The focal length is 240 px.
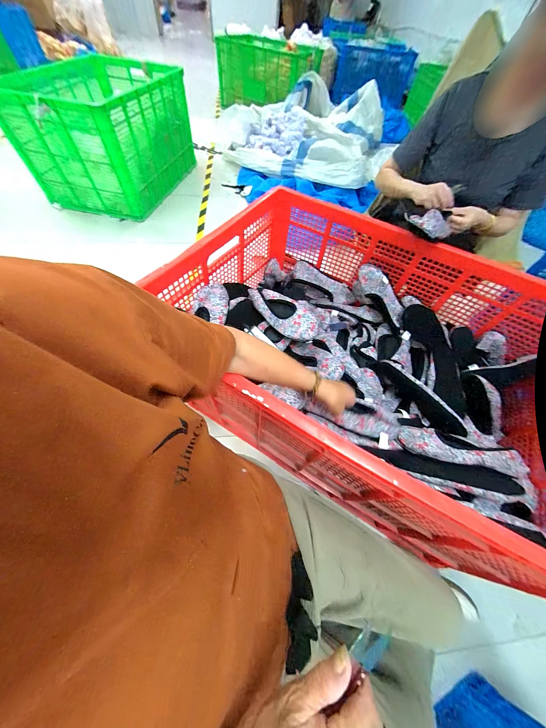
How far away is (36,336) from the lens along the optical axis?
4.89 inches

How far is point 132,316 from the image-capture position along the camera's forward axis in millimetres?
183

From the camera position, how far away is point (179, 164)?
1838 mm

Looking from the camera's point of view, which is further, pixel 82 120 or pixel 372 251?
pixel 82 120

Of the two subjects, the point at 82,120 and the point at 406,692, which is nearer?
the point at 406,692

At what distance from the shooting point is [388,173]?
3.306 ft

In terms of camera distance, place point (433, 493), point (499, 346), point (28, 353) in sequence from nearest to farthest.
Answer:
1. point (28, 353)
2. point (433, 493)
3. point (499, 346)

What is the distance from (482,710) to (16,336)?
1141mm

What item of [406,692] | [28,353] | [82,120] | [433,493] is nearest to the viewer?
[28,353]

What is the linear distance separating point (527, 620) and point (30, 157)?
2919 mm

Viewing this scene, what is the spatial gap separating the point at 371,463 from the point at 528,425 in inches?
28.96

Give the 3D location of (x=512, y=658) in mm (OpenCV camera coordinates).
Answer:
(695, 857, 695)

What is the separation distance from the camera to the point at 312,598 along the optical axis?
14.03 inches

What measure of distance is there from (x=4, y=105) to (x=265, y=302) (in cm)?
169.3

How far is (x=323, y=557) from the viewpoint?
382 mm

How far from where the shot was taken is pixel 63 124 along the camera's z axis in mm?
1206

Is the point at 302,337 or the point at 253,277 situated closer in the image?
the point at 302,337

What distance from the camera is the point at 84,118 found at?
3.851 ft

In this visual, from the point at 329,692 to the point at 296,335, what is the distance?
61.7cm

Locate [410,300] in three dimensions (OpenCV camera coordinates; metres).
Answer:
(0.477, -0.221, 0.831)

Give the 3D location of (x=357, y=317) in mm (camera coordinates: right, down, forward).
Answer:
(322, -179, 916)

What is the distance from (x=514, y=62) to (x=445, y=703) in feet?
5.74

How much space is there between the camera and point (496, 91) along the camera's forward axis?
0.74 meters
